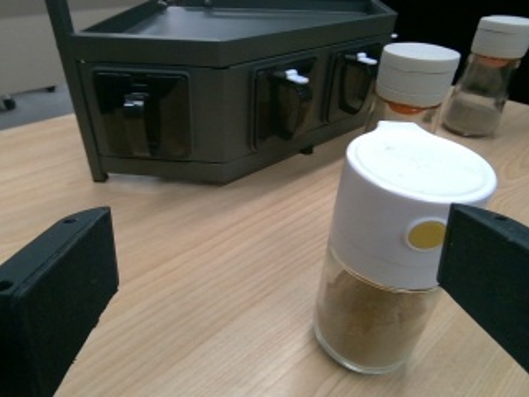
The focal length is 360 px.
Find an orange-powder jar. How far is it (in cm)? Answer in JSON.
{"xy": [412, 78], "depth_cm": 26.8}
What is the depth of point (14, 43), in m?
1.311
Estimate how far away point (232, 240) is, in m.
0.285
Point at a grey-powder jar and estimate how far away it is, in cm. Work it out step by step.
Pixel: (488, 75)
Edge pixels: (466, 65), (508, 82)
Apparent size = √((508 − 466)² + (82 − 65)²) = 45 px
Physical size ≈ 5.1 cm
Distance from the camera = focal length × physical size / apparent size = 360 × 5.1 / 45 = 40.8 cm
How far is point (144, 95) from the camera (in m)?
0.309
